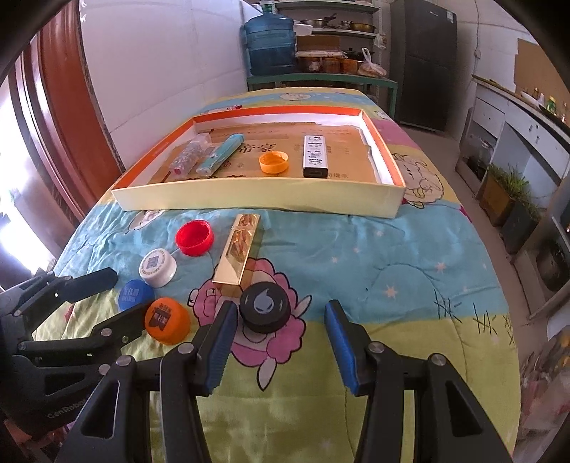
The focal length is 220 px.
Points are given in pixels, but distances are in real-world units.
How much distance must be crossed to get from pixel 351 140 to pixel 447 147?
1958 millimetres

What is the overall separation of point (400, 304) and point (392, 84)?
1.219m

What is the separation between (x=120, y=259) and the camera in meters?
0.163

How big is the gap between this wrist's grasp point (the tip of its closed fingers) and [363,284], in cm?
5.3

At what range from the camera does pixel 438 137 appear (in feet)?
5.094

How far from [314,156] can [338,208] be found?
77mm

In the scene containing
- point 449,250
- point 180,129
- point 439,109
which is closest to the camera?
point 449,250

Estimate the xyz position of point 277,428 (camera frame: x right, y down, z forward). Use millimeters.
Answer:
(-3, 92, 84)

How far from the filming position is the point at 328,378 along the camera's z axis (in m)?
0.100

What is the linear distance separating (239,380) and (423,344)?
0.110m

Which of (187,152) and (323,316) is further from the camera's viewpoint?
(187,152)

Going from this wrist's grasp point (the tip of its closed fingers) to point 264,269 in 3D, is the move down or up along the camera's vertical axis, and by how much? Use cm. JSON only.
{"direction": "up", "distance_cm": 2.2}

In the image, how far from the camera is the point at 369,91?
1.658 meters

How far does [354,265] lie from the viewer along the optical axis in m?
0.144

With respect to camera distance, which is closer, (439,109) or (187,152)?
(187,152)

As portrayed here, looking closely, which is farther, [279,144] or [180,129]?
[180,129]

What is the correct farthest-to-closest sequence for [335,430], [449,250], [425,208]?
[425,208] → [449,250] → [335,430]

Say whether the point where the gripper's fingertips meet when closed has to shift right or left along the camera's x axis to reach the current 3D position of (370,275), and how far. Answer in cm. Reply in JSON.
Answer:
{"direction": "right", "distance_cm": 5.7}

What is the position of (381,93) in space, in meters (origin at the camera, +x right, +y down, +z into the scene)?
(1.013, -1.599, 1.674)

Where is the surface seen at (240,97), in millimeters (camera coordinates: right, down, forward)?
(-131, -462, 546)

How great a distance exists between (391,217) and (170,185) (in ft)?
0.641

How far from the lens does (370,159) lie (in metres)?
0.229

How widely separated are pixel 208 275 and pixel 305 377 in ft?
0.308

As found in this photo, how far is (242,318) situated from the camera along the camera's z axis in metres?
0.127

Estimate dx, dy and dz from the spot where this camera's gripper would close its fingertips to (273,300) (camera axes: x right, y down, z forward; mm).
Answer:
(-7, -7, -8)

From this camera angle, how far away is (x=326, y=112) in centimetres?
29.6

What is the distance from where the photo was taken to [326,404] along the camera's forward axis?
91 mm
